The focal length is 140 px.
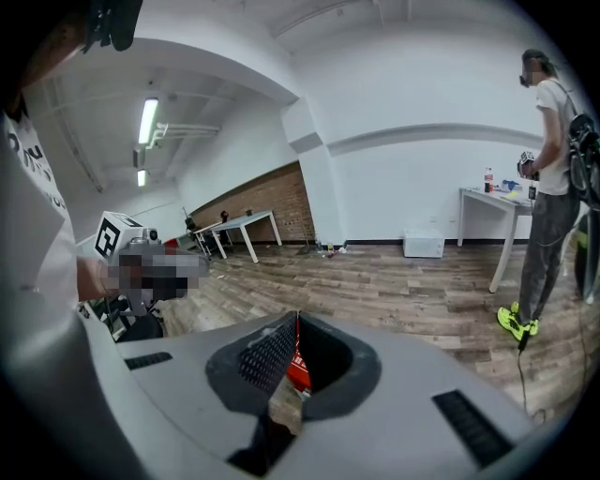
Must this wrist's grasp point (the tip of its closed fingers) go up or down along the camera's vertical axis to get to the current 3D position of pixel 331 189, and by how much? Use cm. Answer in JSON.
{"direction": "up", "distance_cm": 73.5}

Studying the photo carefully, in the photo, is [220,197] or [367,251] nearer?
[367,251]

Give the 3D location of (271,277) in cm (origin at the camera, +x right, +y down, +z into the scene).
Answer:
(-36.5, 47.9, 180.6)

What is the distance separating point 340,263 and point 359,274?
0.318m

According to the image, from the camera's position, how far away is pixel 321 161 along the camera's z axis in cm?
168.9

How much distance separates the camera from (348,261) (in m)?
1.754

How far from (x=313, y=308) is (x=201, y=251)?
4.362m

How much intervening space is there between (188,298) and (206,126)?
10.319ft

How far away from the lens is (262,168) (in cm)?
223.4

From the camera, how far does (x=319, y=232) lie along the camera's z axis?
213.5 cm

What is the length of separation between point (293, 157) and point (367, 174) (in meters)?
1.067

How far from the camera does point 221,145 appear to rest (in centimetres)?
243.9

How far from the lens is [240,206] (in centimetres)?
306.3

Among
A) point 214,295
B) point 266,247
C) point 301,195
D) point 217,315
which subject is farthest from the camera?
point 266,247

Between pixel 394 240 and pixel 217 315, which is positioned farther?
pixel 394 240

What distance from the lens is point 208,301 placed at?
5.129 feet

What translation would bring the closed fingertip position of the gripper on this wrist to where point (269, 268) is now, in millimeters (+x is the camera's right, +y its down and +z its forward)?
(-433, 350, 1949)

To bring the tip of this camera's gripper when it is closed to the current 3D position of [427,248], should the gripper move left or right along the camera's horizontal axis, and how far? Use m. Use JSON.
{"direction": "right", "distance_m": 1.463}

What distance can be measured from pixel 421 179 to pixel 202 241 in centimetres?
443.8

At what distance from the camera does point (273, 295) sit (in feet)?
4.797

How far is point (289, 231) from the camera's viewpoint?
2663mm

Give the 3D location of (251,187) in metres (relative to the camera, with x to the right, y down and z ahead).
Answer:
(-0.958, -1.101, 2.676)

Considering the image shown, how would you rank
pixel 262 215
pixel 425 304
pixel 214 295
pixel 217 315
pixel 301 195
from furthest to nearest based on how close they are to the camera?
1. pixel 262 215
2. pixel 301 195
3. pixel 214 295
4. pixel 217 315
5. pixel 425 304

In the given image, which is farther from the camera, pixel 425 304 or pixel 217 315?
pixel 217 315

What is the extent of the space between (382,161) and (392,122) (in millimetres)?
482

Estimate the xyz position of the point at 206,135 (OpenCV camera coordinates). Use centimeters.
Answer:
(-194.6, -223.6, 225.0)

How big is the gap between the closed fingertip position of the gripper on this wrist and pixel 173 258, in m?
0.177
